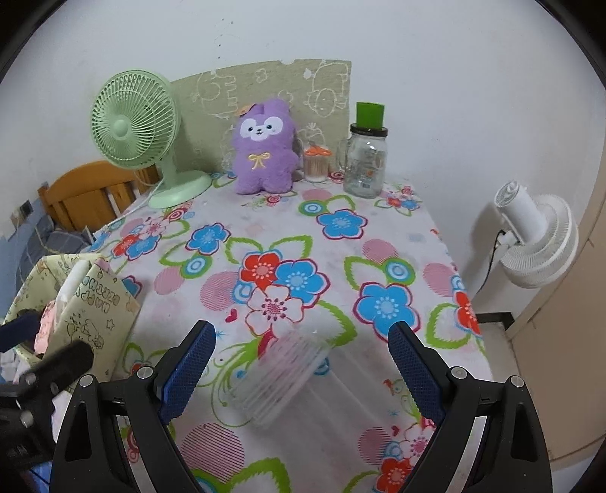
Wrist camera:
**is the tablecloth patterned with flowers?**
yes, it has red, blue and pink flowers on it.

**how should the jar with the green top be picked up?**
grip it gently around the glass body and keep it upright

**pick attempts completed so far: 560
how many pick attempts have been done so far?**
560 pick attempts

**Is the camera closer to point (x=228, y=398) than to the purple plush toy at (x=265, y=148)? True or false?**
true

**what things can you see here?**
two fans, a plush toy, a glass jar, a clear plastic pack, a fabric bin and a chair

